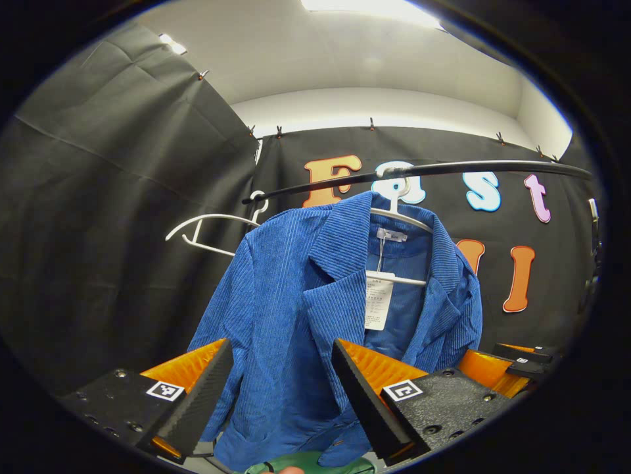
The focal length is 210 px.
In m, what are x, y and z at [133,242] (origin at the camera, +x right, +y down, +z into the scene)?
(-0.514, 0.016, 0.434)

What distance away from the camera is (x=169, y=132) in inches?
20.44

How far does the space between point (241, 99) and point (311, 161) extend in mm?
2011

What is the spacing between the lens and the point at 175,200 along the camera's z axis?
1.956 ft

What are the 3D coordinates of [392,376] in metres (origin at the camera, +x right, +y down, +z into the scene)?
(0.046, 0.085, 0.085)

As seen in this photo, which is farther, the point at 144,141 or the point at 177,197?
the point at 177,197

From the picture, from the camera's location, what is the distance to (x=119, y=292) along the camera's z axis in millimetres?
371

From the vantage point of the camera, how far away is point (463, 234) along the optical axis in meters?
0.633

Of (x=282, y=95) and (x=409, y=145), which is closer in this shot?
(x=409, y=145)

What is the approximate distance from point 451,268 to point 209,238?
0.815 metres

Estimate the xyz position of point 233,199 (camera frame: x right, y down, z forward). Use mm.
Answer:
(-385, -204, 932)

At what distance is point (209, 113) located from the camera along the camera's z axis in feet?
2.285

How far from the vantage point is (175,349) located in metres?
0.533

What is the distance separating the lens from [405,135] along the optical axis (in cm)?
87.6

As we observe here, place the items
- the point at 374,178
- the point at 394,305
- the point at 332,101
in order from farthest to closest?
the point at 332,101, the point at 374,178, the point at 394,305

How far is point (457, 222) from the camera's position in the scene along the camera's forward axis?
65.5 centimetres

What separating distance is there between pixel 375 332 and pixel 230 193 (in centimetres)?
89.3

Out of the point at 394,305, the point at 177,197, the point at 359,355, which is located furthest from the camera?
the point at 177,197

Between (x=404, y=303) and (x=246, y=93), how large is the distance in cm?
276.9

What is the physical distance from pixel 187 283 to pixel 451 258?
0.781 meters

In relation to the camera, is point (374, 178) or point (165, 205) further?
point (165, 205)

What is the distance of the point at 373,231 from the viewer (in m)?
0.293

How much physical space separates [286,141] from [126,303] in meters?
1.157
